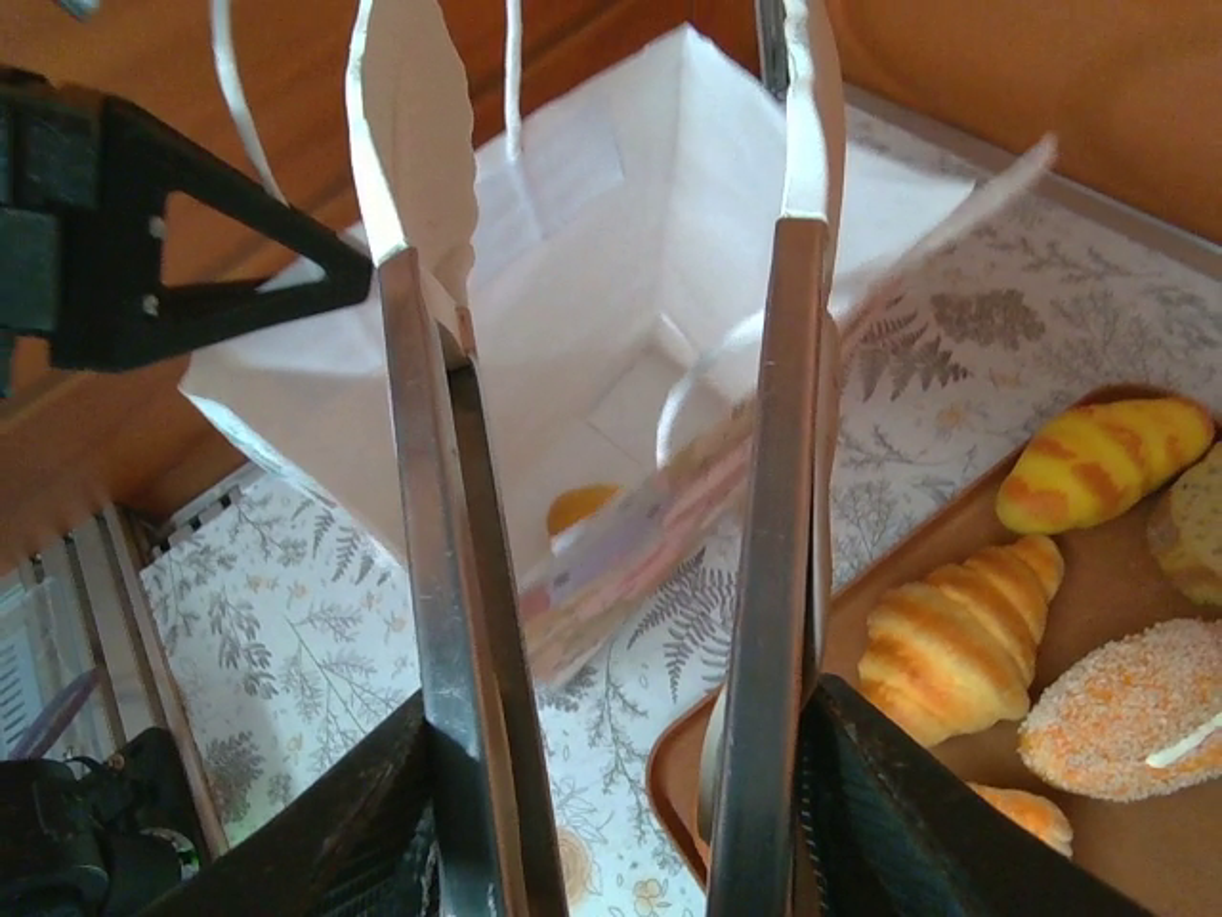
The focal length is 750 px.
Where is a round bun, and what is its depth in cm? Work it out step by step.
Location: (1138, 698)
Edge pixels: (1120, 640), (1120, 799)
Size in the image = 799 - 640 = 159 px
True size ≈ 6.8 cm
Depth = focal length × true size / size in the image = 750 × 6.8 / 159 = 32.1 cm
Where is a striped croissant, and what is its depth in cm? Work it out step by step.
Location: (951, 639)
Edge pixels: (859, 676), (1046, 620)
Size in the image = √((1046 - 859)² + (676 - 620)²) = 195 px
True size ≈ 9.5 cm
Depth = focal length × true size / size in the image = 750 × 9.5 / 195 = 36.5 cm
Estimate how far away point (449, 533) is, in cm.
8.4
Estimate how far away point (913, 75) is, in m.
0.626
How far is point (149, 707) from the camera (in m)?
0.508
